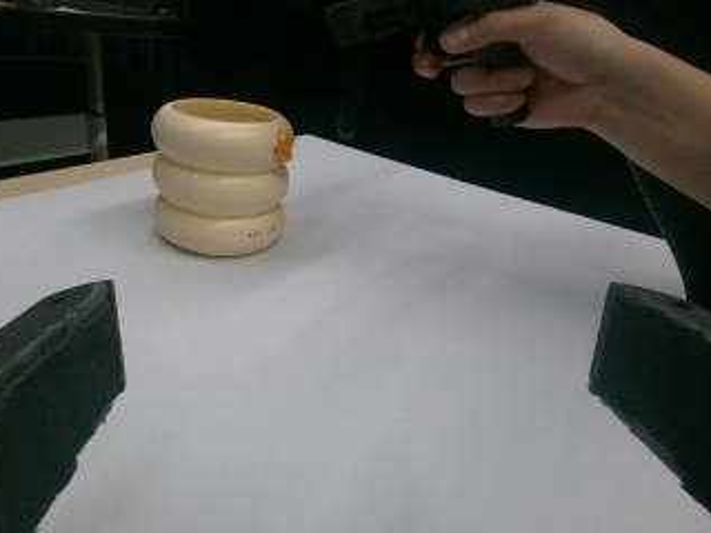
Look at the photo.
| Euclidean distance pixel (601, 434) to pixel (141, 85) (centimetres) | 230.1 |
| pixel (176, 414) distance from pixel (427, 369) (centimetres) | 14.4 |
| dist pixel (105, 476) to pixel (107, 163) (centimetres) | 46.5 |
| camera depth of pixel (427, 369) (centimetres) | 28.9 |
| proximity winner pixel (172, 394) vs pixel (105, 476) | pixel (105, 476) |
| pixel (176, 414) distance to camera (centimetres) | 22.0 |
| distance from camera to pixel (601, 434) (centimetres) | 27.0 |
| less depth (pixel (107, 163) vs pixel (141, 85)) | pixel (107, 163) |
